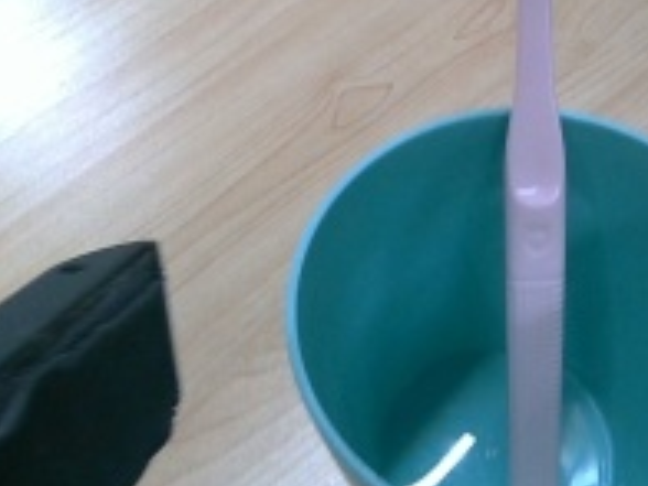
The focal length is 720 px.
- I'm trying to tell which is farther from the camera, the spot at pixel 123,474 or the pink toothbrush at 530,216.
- The farther one is the pink toothbrush at 530,216.
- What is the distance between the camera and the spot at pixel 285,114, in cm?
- Somewhere near 28.6 cm.
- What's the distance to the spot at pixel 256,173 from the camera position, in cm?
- Somewhere near 27.2 cm.
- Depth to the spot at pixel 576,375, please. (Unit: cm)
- 20.0 cm or so.
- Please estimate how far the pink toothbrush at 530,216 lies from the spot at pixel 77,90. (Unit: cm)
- Somewhere around 21.9 cm.
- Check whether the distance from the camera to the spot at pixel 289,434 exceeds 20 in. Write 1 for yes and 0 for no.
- 0
